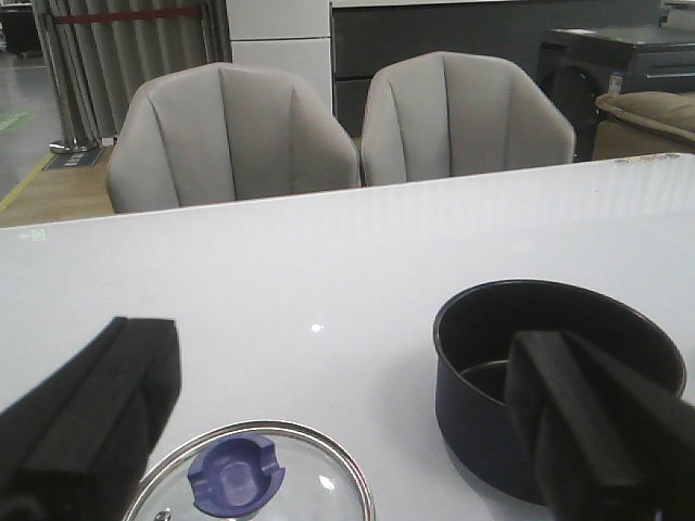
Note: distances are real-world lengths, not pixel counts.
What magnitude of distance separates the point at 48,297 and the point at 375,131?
27.39 inches

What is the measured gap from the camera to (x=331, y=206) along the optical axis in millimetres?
848

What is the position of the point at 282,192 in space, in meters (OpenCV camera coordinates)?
(-0.140, -0.098, 1.143)

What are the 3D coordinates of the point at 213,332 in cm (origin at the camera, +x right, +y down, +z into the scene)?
(-14.2, 9.9, 56.3)

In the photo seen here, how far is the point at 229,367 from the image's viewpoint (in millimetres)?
513

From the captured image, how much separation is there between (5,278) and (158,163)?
415 millimetres

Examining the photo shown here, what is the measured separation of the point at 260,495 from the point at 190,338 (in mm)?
259

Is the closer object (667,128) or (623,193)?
(623,193)

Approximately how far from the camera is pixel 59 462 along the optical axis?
0.071 meters

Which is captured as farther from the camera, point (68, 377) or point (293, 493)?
point (293, 493)

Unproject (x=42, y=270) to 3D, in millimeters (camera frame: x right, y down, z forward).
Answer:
(-387, 41, 686)

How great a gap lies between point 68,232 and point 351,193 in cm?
43.0

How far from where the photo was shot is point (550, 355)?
100 mm

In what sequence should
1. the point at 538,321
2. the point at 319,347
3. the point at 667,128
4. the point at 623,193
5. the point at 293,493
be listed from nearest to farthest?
the point at 293,493 < the point at 538,321 < the point at 319,347 < the point at 623,193 < the point at 667,128

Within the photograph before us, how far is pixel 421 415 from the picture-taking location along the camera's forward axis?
1.473 ft

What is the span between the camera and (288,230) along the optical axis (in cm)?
77.7

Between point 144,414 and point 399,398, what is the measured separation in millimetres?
399

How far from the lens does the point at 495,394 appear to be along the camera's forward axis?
46.1 cm

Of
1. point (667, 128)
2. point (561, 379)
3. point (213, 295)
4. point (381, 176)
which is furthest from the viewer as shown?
point (667, 128)

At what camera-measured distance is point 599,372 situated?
91mm

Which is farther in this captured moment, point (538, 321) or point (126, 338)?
point (538, 321)

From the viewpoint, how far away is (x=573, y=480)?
8.3cm

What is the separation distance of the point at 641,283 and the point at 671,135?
47.47 inches
